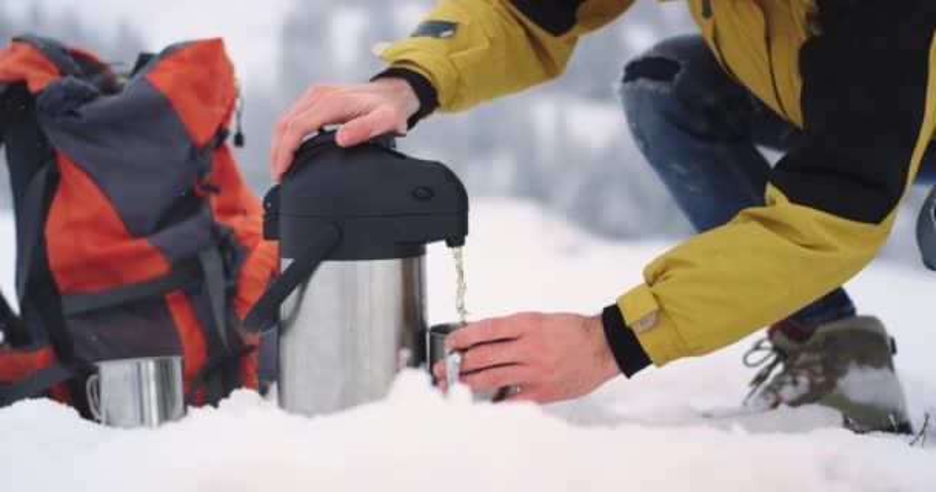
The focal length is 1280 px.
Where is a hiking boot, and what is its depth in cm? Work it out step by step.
Location: (832, 372)
Endpoints: (745, 354), (901, 388)
Size in pixels = √((901 - 745)² + (388 - 354)²) = 160 px
Physical size ≈ 21.8 cm
Depth = focal length · physical size / size in pixels = 1280 · 21.8 / 160 = 174.4 cm
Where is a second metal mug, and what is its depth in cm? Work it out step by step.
Location: (137, 392)
Endpoints: (88, 397), (182, 388)
Size in pixels = √((182 - 88)² + (397 - 388)²) = 94 px
Physical size ≈ 10.4 cm
Depth = focal length · physical size / size in pixels = 1280 · 10.4 / 94 = 141.6 cm
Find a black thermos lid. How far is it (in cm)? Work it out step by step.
Location: (365, 202)
Endpoints: (267, 196), (467, 206)
Size in pixels = √((467 - 267)² + (206 - 196)²) = 200 px
Physical size ≈ 21.2 cm
Depth = focal length · physical size / size in pixels = 1280 · 21.2 / 200 = 135.7 cm
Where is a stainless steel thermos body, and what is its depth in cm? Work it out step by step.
Location: (353, 266)
Endpoints: (316, 414), (387, 137)
Size in pixels = √((387 - 316)² + (414 - 137)²) = 286 px
Physical size ≈ 30.6 cm
Depth = focal length · physical size / size in pixels = 1280 · 30.6 / 286 = 137.0 cm
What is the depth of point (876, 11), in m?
1.347
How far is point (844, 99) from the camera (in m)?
1.343
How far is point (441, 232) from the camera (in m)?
1.368
